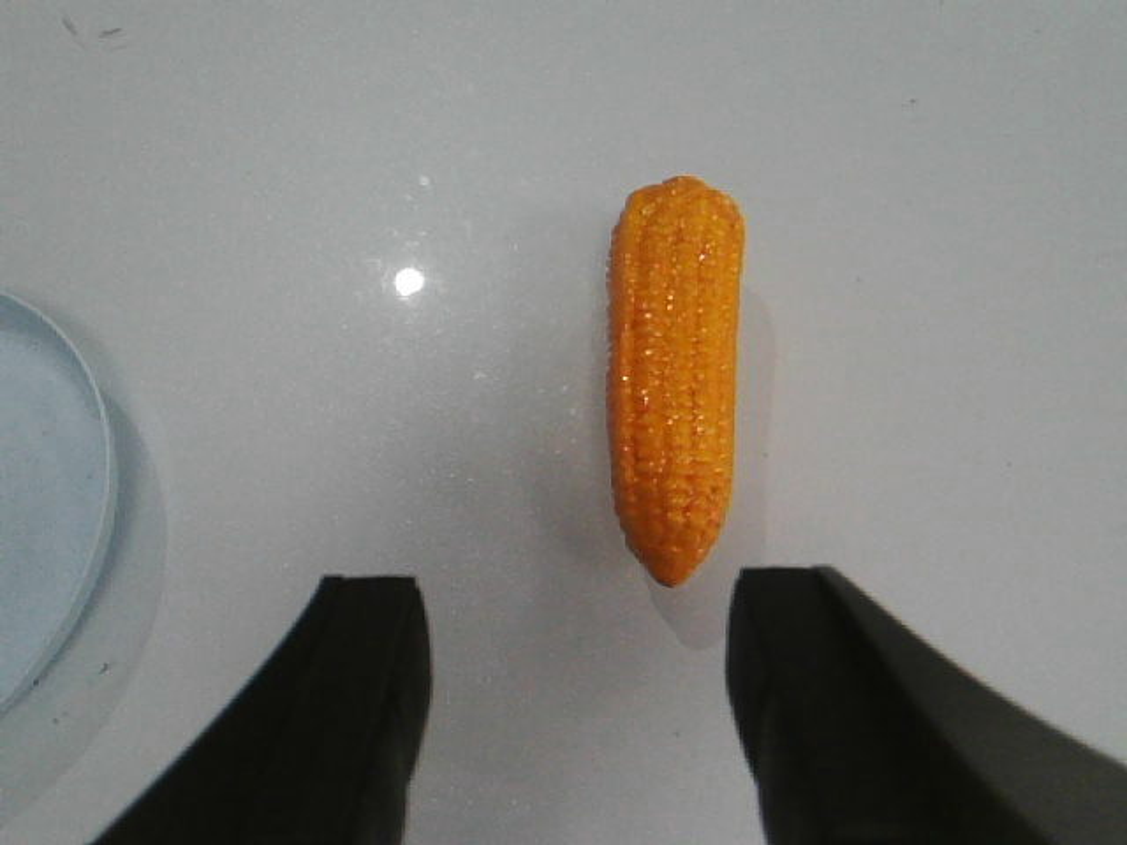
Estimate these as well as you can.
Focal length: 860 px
The physical width of the corn comes out to 0.04 m.
The longest visible dimension of the corn is 0.13 m.
The corn lies at roughly 0.28 m from the camera.
